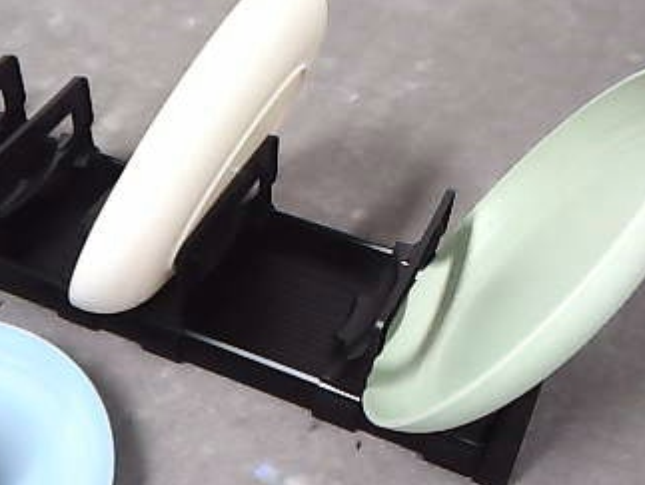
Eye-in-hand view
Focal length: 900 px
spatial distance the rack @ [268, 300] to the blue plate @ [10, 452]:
159 millimeters
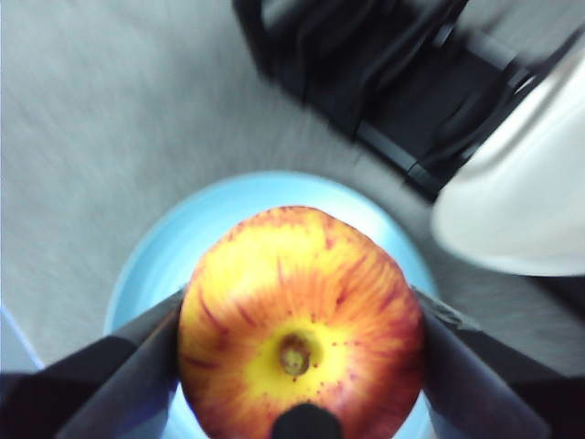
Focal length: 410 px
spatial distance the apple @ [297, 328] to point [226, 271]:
22 millimeters
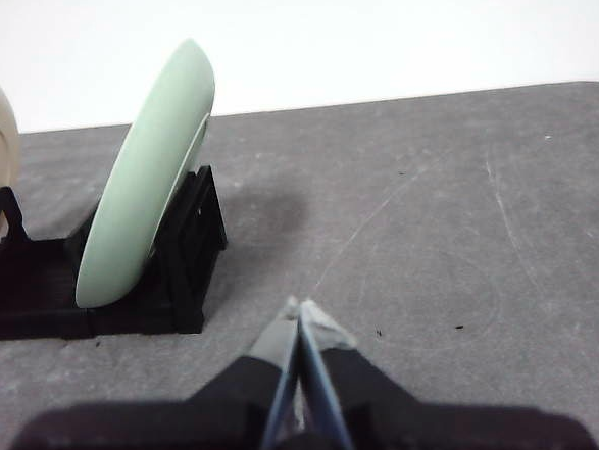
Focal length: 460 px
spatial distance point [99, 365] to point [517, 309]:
284 millimeters
